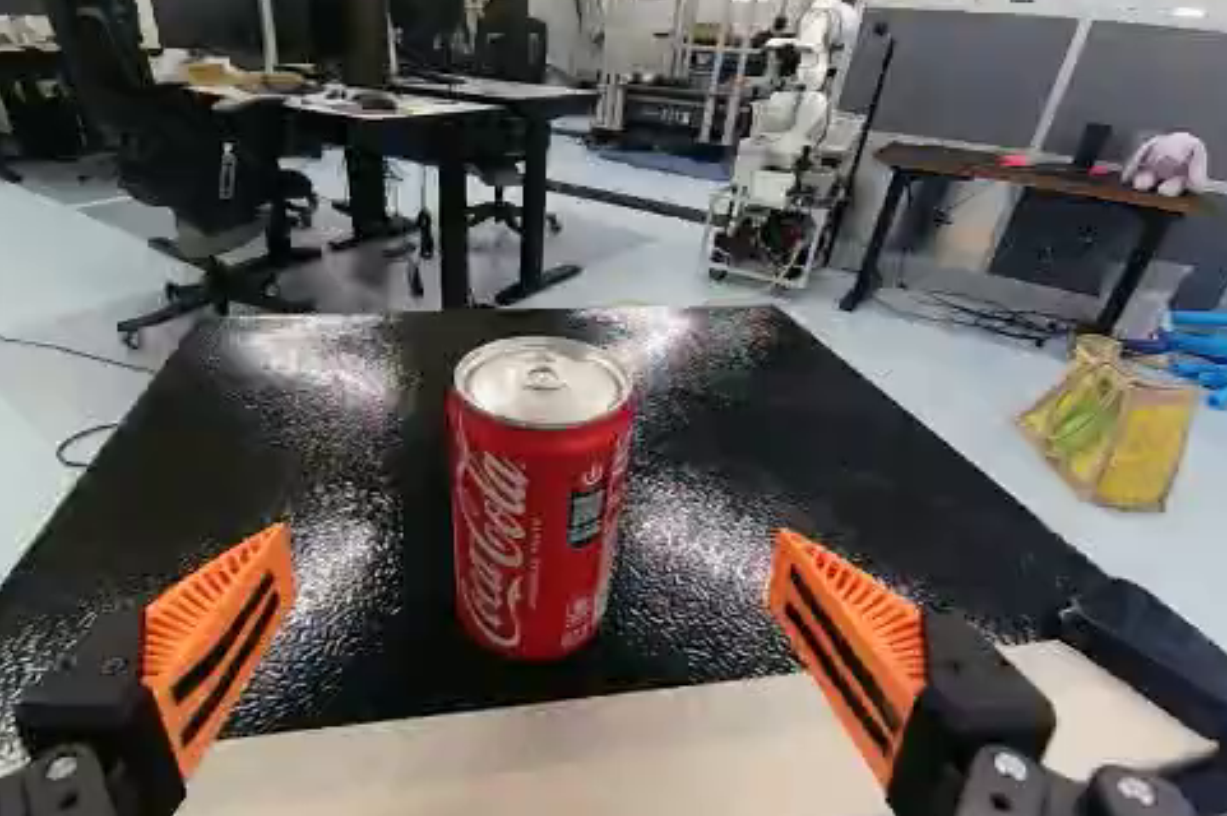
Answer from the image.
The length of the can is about 114 mm.
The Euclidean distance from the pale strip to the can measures 91 mm.
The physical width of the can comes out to 56 mm.
